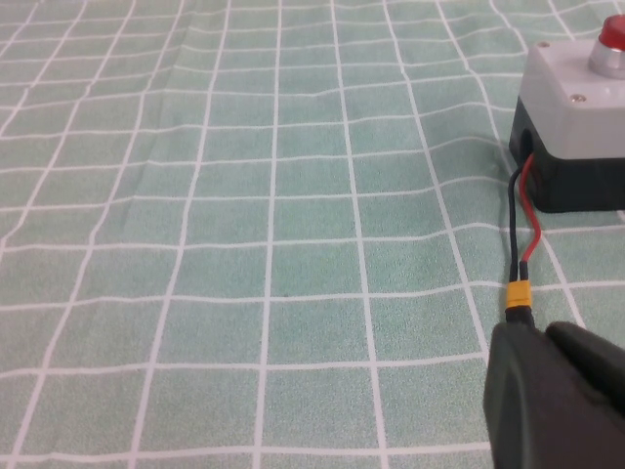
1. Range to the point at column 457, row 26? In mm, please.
520 mm
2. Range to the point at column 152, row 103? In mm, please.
482 mm
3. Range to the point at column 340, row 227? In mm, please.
344 mm
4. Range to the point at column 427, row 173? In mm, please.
372 mm
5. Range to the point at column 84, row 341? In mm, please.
304 mm
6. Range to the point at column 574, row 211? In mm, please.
326 mm
